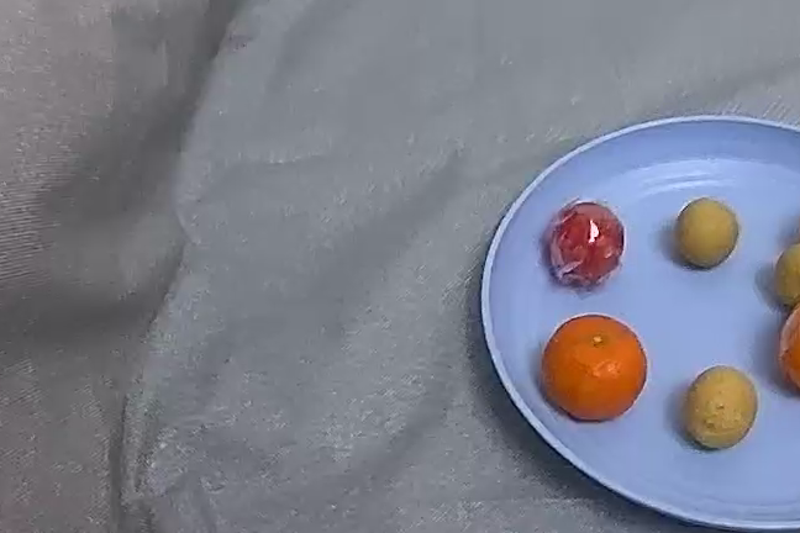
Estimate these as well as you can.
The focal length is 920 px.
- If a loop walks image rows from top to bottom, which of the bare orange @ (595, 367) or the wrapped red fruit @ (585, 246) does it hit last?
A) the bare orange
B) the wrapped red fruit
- A)
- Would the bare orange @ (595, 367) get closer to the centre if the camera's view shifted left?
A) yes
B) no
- B)
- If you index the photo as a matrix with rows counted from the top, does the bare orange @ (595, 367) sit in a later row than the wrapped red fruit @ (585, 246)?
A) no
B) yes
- B)
